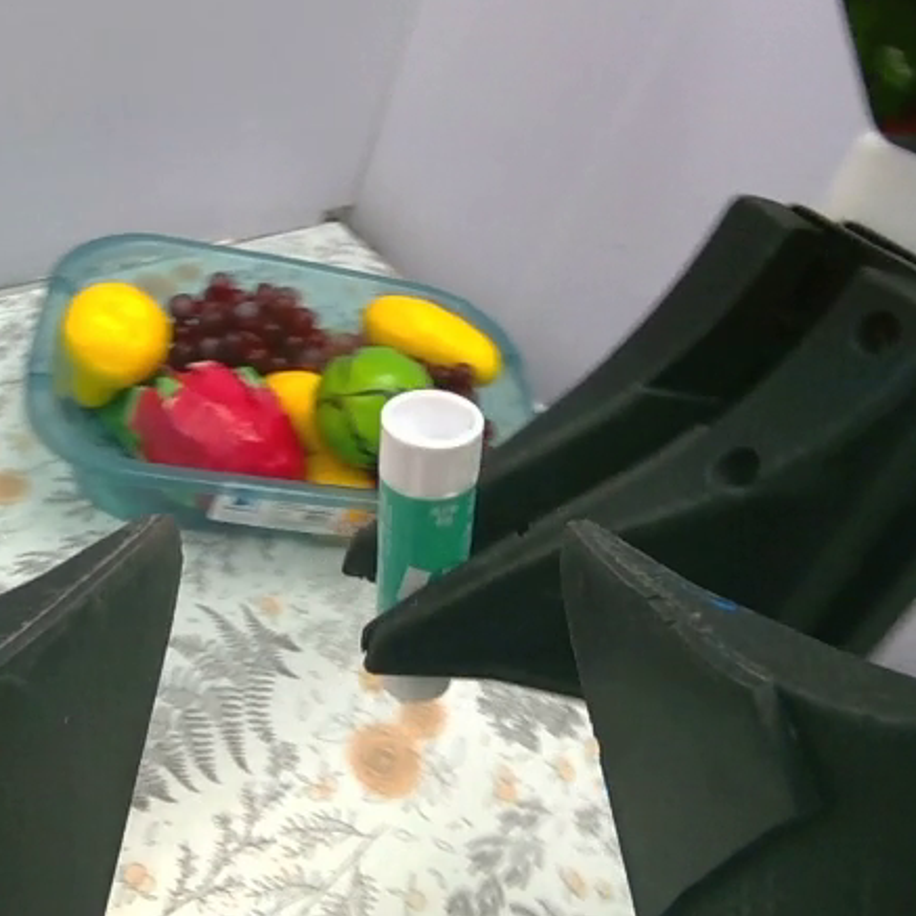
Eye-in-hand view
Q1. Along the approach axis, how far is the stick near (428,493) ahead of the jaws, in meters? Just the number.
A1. 0.008

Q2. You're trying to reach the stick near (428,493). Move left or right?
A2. right

